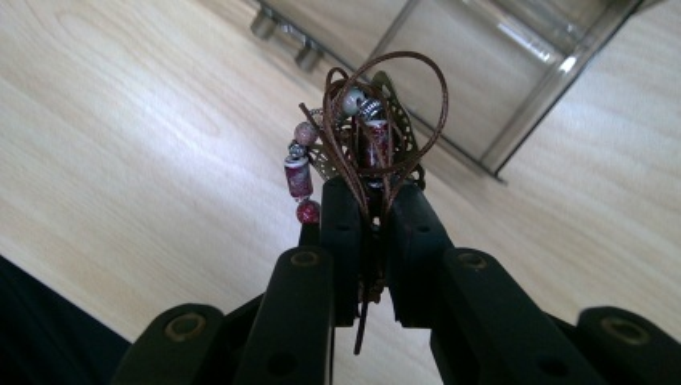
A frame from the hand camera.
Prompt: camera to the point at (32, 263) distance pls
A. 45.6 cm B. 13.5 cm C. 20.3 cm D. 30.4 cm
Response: C. 20.3 cm

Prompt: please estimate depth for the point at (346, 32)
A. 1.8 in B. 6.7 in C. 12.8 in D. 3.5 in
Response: B. 6.7 in

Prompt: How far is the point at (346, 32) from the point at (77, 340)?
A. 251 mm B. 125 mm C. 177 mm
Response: A. 251 mm

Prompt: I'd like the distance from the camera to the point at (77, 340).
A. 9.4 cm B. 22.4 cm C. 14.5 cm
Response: B. 22.4 cm

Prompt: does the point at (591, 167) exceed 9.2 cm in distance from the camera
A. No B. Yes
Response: B. Yes

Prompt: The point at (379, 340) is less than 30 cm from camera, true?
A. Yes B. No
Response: A. Yes

